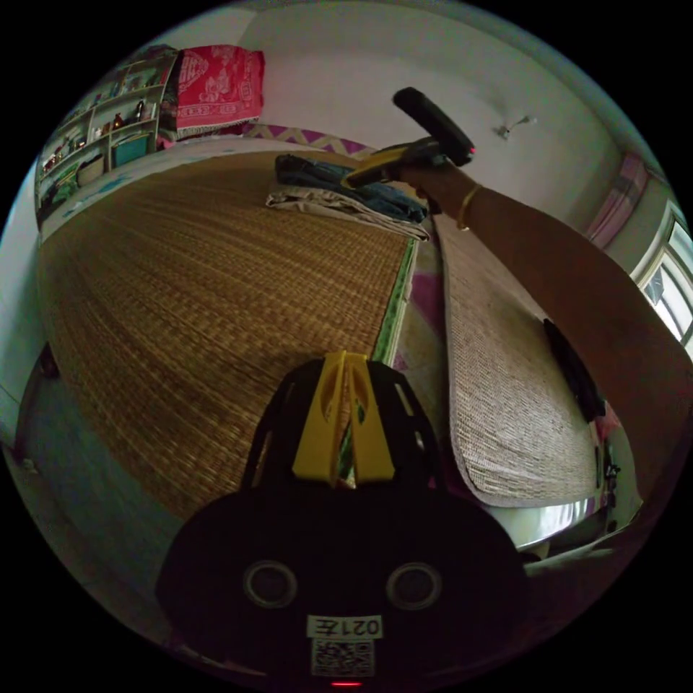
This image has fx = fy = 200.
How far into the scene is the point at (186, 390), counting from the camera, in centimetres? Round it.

Approximately 19 centimetres

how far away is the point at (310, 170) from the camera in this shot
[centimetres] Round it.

Approximately 44 centimetres

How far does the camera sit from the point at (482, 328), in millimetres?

Approximately 509 millimetres

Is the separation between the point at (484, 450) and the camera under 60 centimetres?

Yes

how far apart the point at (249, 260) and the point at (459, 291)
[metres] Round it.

Approximately 0.58 metres

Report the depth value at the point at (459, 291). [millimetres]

Approximately 570 millimetres

